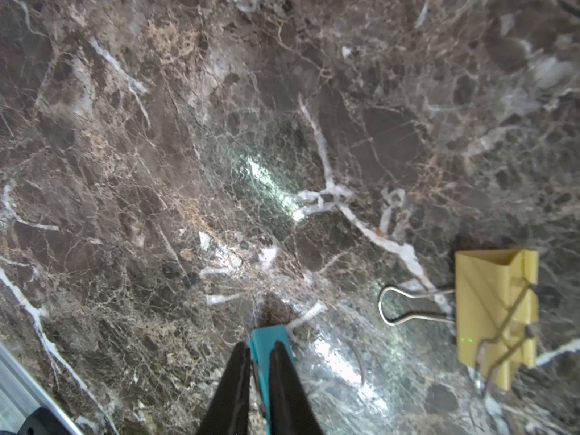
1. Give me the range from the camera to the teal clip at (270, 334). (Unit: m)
0.14 m
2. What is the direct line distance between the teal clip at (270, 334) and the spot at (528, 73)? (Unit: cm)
16 cm
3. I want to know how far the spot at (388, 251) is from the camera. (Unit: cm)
13 cm
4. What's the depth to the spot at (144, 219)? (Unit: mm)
144 mm
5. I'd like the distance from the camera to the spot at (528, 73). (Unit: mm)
109 mm
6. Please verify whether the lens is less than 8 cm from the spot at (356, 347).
nope
